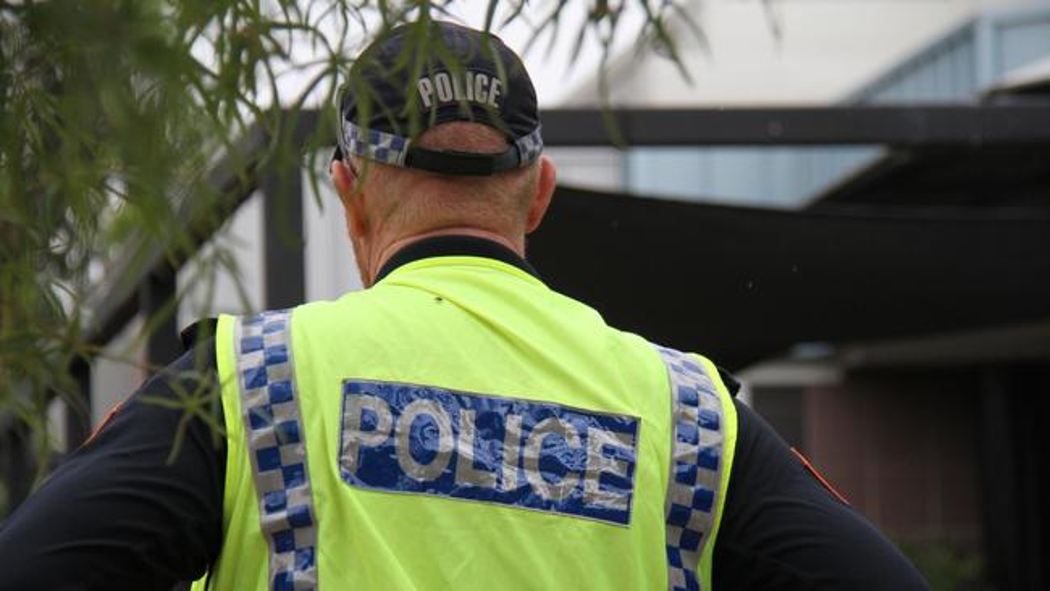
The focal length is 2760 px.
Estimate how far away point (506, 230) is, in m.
2.584
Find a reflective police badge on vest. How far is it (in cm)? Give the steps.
Position in the image: (488, 451)
Edges: (343, 428), (634, 470)
Size in pixels = √((634 − 343)² + (470 − 428)²) = 294 px
Real size ≈ 25.9 cm
Depth = focal length × real size / size in pixels = 2760 × 25.9 / 294 = 243.1 cm
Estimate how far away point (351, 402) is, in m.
2.414
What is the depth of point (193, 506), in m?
2.321
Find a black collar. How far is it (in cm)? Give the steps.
Position in the image: (454, 251)
Edges: (386, 260), (524, 259)
Size in pixels = √((524 − 386)² + (260 − 259)²) = 138 px
Real size ≈ 12.7 cm
Depth = focal length × real size / size in pixels = 2760 × 12.7 / 138 = 254.0 cm
